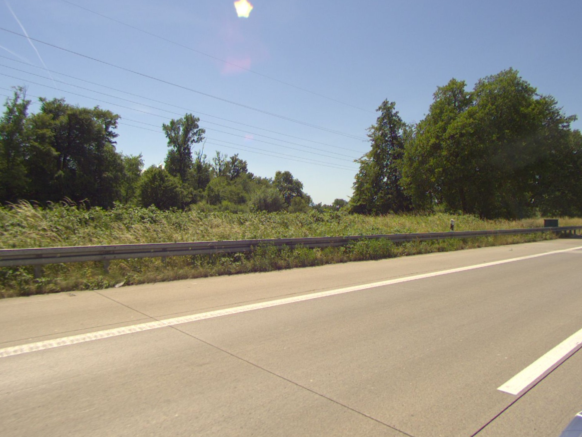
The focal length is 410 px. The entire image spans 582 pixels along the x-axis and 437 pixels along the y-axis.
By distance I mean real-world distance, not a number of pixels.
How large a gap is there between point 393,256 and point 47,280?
34.8 ft

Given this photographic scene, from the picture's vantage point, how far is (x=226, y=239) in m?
10.6

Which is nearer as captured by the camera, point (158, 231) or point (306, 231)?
point (158, 231)

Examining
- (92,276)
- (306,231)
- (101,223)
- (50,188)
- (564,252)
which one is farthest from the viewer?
(50,188)

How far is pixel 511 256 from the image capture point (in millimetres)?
14679

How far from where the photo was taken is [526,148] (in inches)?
1285

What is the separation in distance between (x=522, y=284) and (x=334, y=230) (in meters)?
6.67

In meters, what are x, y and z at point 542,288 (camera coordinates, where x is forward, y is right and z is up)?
(8.43, 4.86, -1.30)

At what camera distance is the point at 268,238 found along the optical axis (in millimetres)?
11502

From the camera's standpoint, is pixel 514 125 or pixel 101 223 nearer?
pixel 101 223

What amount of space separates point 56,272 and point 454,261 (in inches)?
427

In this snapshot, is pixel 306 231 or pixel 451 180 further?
pixel 451 180

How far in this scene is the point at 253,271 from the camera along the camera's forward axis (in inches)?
402

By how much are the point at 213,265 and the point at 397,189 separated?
1630 inches

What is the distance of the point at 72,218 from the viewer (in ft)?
35.0

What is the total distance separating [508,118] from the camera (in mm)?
36948

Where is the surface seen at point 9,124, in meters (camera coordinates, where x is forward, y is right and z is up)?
(65.92, -47.71, 15.25)

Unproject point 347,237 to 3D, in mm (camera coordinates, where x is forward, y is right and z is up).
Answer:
(14169, 1888, -607)

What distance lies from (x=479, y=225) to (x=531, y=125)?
1758cm

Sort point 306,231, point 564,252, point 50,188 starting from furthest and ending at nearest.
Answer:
point 50,188 → point 564,252 → point 306,231

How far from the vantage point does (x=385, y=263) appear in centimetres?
1232

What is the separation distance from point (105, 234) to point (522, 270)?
11025 mm

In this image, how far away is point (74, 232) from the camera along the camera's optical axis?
425 inches
